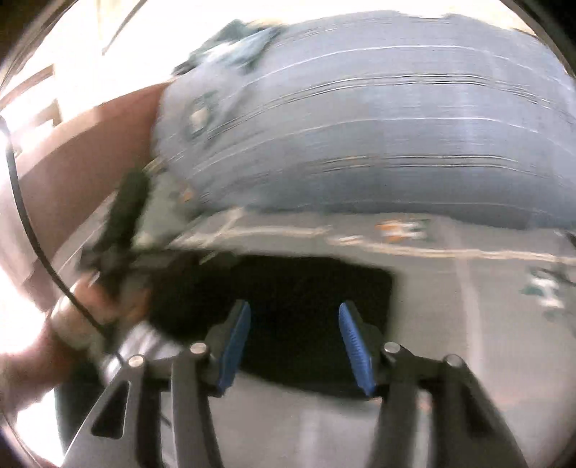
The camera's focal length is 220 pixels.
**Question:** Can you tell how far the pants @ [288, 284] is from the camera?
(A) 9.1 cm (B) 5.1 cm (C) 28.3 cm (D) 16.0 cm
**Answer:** C

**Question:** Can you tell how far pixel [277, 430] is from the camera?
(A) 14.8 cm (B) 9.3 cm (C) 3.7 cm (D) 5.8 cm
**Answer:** A

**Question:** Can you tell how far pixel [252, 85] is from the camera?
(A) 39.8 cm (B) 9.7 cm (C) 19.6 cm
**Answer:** A

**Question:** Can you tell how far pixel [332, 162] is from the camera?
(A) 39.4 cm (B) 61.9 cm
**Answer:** A

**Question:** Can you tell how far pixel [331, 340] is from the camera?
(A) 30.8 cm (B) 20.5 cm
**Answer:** B

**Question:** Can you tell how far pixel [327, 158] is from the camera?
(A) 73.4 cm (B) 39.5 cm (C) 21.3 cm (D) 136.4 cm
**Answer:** B

